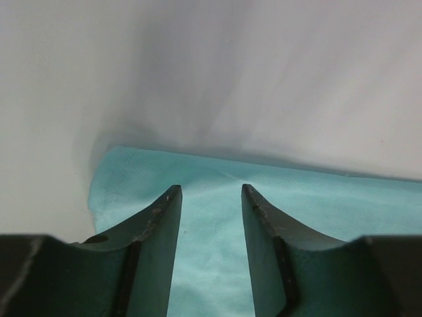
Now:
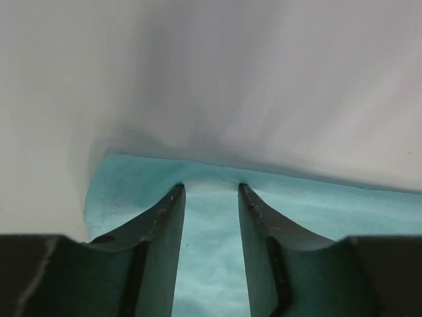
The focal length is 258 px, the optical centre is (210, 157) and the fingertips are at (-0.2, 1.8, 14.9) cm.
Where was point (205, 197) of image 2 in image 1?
[202, 186]
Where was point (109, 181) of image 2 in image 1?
[113, 171]
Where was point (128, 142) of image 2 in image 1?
[130, 136]
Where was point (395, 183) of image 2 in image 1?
[372, 170]
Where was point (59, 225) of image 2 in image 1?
[63, 211]
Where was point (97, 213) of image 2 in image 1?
[99, 199]
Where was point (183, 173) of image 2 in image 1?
[182, 164]
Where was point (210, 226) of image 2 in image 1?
[206, 213]
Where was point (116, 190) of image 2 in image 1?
[118, 179]
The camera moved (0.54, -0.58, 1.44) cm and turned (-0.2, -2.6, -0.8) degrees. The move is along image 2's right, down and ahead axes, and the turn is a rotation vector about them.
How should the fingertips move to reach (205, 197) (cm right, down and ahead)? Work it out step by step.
Match in image 1: (202, 186)
Lens distortion: small
Corrected for the turn = (202, 186) rotated by (0.2, 2.6, 0.8) degrees = (213, 185)
Parallax in y = 185 - 197 = -12 px
Pixels from centre = 185 - 157 = 28 px
Depth = (focal length · move down - pixels from centre · move ahead) / parallax = (258 · (-0.58) - 28 · 1.44) / (-12) = (-149.64 - 40.32) / (-12) = -189.96 / (-12) = 15.8 cm
Right of the camera = (x - centre x) · depth / focal length = (205 - 210) · 15.8 / 258 = -0.3 cm
Down from the camera = (y - centre y) · depth / focal length = (197 - 157) · 15.8 / 258 = 2.4 cm
From the fingertips = (right, down, depth) - fingertips = (-0.3, 2.4, 15.8) - (-0.2, 1.8, 14.9) = (-0.1, 0.6, 0.9) cm
If I closed now, would that point be between the fingertips? maybe
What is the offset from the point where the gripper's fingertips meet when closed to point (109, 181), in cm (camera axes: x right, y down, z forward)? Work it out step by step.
Match in image 1: (113, 171)
Lens distortion: small
Corrected for the turn = (113, 171) rotated by (0.2, 2.6, 0.8) degrees = (126, 169)
Parallax in x = 126 - 109 = 17 px
Pixels from centre = 126 - 210 = -84 px
Depth = (focal length · move right - pixels from centre · move ahead) / parallax = (258 · 0.54 - (-84) · 1.44) / 17 = (139.32 - (-120.96)) / 17 = 260.28 / 17 = 15.3 cm
Right of the camera = (x - centre x) · depth / focal length = (109 - 210) · 15.3 / 258 = -6.0 cm
Down from the camera = (y - centre y) · depth / focal length = (181 - 157) · 15.3 / 258 = 1.4 cm
From the fingertips = (right, down, depth) - fingertips = (-6.0, 1.4, 15.3) - (-0.2, 1.8, 14.9) = (-5.8, -0.4, 0.4) cm
If I closed now, would that point be between the fingertips? no
